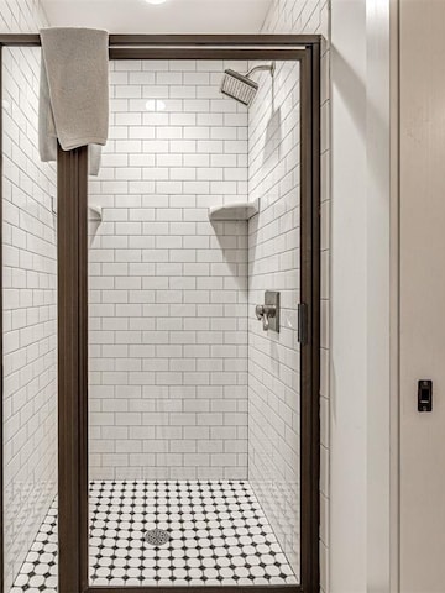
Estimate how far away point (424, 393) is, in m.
1.097
